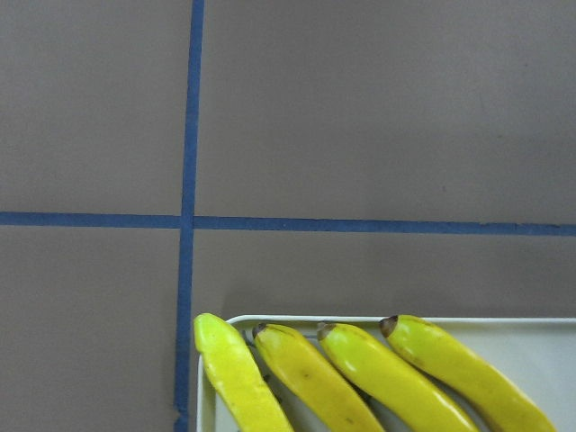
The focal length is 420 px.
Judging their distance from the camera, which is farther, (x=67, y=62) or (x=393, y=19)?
(x=393, y=19)

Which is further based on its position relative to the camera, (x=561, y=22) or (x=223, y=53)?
(x=561, y=22)

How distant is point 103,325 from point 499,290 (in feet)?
0.991

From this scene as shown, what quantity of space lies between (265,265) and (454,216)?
15.8 centimetres

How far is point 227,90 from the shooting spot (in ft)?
1.122

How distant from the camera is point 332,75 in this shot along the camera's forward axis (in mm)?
354

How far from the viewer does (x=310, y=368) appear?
27.1 cm

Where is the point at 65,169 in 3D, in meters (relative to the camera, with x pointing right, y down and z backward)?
(-0.171, -0.037, -0.320)

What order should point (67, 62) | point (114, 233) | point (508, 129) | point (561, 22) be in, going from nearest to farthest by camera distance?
point (114, 233)
point (67, 62)
point (508, 129)
point (561, 22)

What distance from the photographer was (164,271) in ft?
1.021

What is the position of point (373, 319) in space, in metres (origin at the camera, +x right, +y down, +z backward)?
(0.063, 0.074, -0.307)

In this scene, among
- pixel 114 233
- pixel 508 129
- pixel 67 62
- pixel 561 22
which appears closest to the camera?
pixel 114 233

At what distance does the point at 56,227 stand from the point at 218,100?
15.7cm

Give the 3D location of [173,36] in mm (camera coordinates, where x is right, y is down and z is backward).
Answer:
(-95, -151, -347)

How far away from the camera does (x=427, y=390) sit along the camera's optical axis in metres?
0.277

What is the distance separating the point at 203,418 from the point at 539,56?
412 millimetres

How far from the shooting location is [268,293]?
0.315 metres

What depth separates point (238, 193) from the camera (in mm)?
328

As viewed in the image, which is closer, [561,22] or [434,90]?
[434,90]

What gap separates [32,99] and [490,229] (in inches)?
14.92

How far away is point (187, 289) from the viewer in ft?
1.018

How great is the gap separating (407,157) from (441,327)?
0.449ft

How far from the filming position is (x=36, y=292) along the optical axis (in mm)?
301
